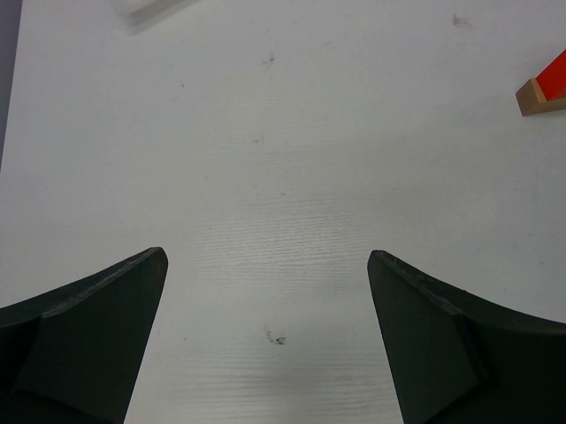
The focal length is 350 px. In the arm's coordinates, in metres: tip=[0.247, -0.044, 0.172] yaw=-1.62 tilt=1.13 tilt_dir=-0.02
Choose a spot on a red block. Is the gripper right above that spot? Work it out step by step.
Red block: pixel (551, 79)
Spot straight below the gripper: (286, 280)
Gap right in the image ≈ 0.223 m
Gap up in the image ≈ 0.162 m
Image right, in the arm's axes = (cos(yaw), sin(yaw)) = (cos(-1.62), sin(-1.62)) = (-0.049, -0.999)
Image up, in the arm's axes = (-sin(yaw), cos(yaw)) = (0.999, -0.049)
Move = gap right · image right + gap up · image up = 0.223 · (-0.049, -0.999) + 0.162 · (0.999, -0.049) = (0.151, -0.231) m
Goal = tip + move = (0.247, -0.044) + (0.151, -0.231) = (0.398, -0.275) m
Distance to move = √(0.151² + (-0.231)²) = 0.276 m
Lined up (within 0.02 m)? 0.276 ≥ 0.02, so no
